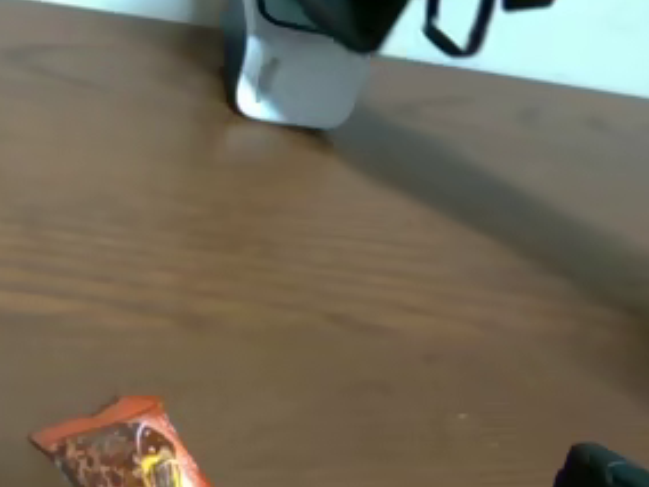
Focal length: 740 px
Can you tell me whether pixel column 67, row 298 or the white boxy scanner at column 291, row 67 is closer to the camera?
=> Pixel column 67, row 298.
